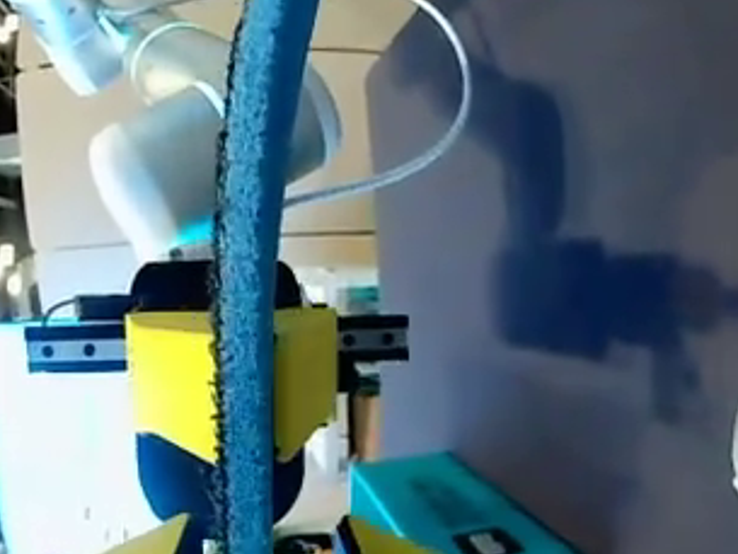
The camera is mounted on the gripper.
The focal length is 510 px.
1. Less than 26 cm from the camera: is that where the spot at (x=569, y=414) is? Write 1 for yes and 0 for no.
0
2. Which object lies further away from the lens, the spot at (x=581, y=296) or the insole located at (x=262, y=214)? Tell me briefly.
The spot at (x=581, y=296), I'd say.
3. The spot at (x=630, y=100) is less than 60 cm from camera, true? Write 1 for yes and 0 for no.
1
4. i need the depth for the spot at (x=601, y=318)
Tell me briefly.
About 39.6 cm from the camera.
5. What's the depth to the spot at (x=630, y=441)? Tell me briefly.
35.4 cm.
